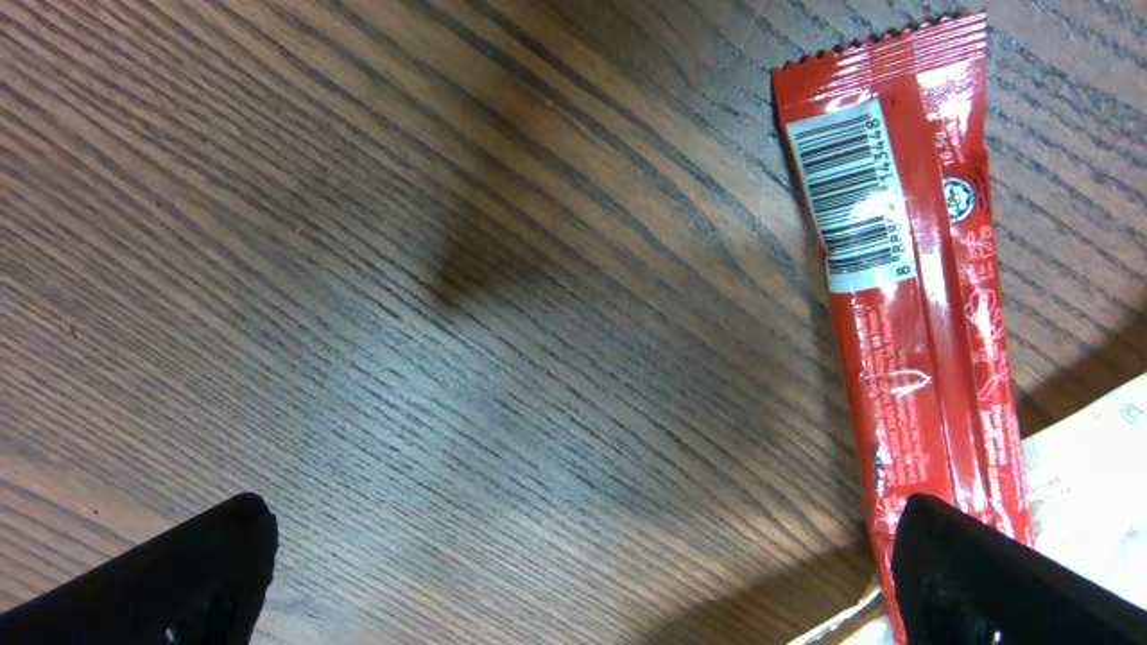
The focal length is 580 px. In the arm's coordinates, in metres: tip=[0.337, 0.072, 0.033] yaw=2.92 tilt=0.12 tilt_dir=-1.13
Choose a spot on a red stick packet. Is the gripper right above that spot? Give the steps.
Red stick packet: at (882, 101)
Where the gripper would land: (585, 409)
Error right in the picture ≈ 0.052 m
Error up in the picture ≈ 0.067 m
Picture right, in the arm's axes = (cos(yaw), sin(yaw)) = (cos(2.92), sin(2.92)) = (-0.976, 0.220)
Picture up, in the arm's axes = (-sin(yaw), cos(yaw)) = (-0.220, -0.976)
Move = error right × picture right + error up × picture up = 0.052 × (-0.976, 0.220) + 0.067 × (-0.220, -0.976) = (-0.065, -0.054) m
Target = tip + move = (0.337, 0.072) + (-0.065, -0.054) = (0.272, 0.018) m
Length of the move = √((-0.065)² + (-0.054)²) = 0.085 m
Lined up (within 0.02 m)? 0.085 ≥ 0.02, so no
